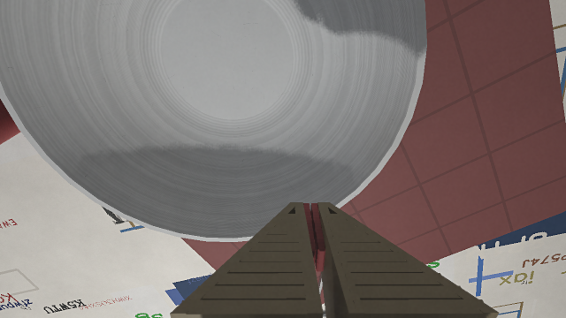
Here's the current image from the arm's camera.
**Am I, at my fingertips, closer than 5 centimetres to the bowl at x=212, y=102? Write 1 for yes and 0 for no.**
0

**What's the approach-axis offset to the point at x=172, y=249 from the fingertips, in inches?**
That'd be 3.6 inches.

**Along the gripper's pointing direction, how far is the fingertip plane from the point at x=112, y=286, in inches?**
Around 3.6 inches forward.

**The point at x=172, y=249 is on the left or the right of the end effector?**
Left, that's it.

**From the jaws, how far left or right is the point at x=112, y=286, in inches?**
6.3 inches to the left.

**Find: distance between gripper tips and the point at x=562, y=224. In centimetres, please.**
25.2 centimetres away.

